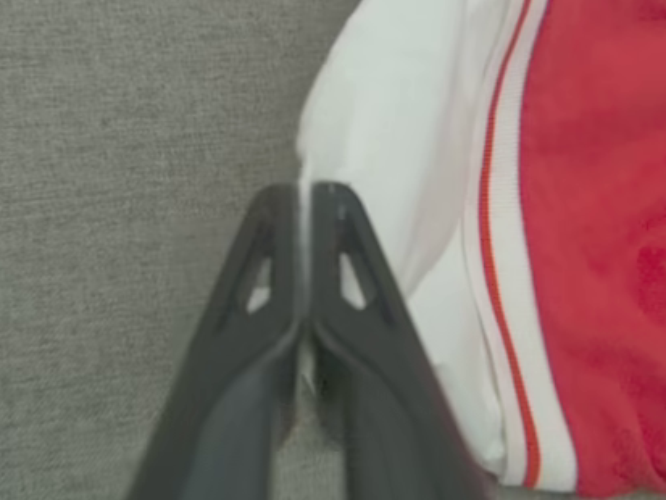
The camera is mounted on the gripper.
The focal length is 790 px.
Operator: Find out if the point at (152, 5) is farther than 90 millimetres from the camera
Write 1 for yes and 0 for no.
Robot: 1
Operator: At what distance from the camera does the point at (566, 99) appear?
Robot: It's about 20.7 centimetres away.
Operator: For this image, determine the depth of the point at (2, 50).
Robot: Somewhere near 19.1 centimetres.
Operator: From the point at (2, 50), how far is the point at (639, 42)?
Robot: 17.1 centimetres
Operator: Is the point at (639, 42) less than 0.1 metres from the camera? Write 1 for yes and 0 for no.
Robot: 0
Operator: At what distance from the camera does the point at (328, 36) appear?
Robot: I'd say 21.9 centimetres.
